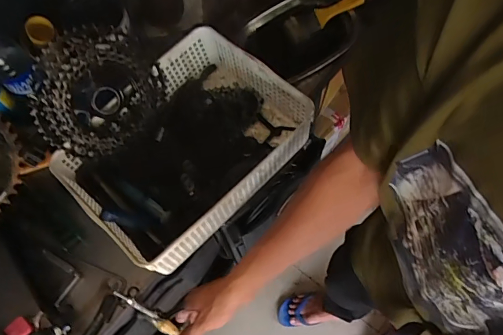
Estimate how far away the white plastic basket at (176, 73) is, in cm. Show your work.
Edges: (101, 229), (271, 69)
True span ≈ 35.1 cm
Apparent span = √((271 - 101)² + (229 - 69)²) = 233 px
Focal length ≈ 400 px
Depth = focal length · true span / apparent span = 400 · 35.1 / 233 = 60.3 cm
